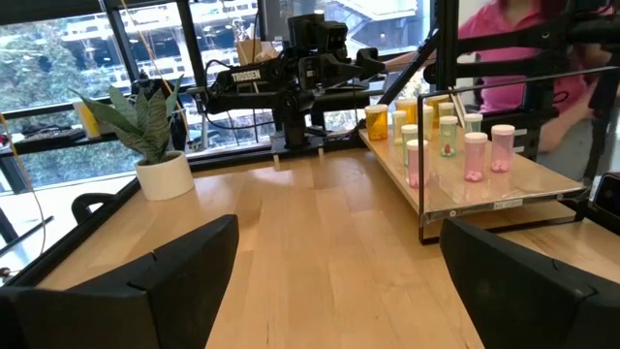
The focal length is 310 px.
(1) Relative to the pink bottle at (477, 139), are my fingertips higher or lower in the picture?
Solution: lower
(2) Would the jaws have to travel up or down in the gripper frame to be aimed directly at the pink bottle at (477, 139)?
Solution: down
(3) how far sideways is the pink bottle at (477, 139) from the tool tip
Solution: 20.0 centimetres to the right
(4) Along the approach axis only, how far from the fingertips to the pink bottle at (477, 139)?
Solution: 29.8 centimetres
